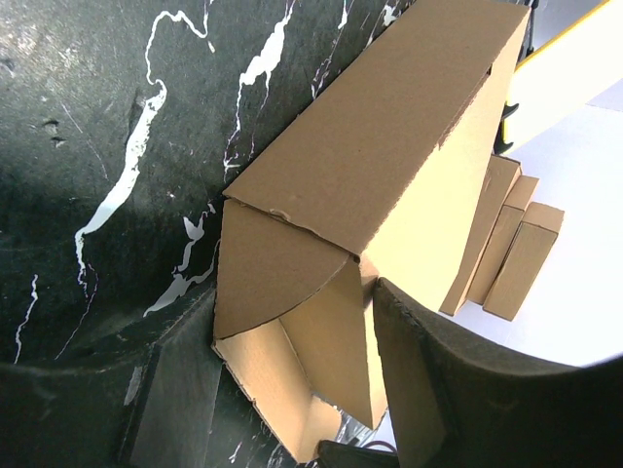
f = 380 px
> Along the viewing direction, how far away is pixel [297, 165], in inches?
5.8 in
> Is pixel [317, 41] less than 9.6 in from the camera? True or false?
true
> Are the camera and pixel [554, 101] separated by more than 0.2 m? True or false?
true
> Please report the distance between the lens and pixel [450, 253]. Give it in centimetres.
28.5 cm
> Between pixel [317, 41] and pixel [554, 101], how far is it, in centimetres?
52.2 cm
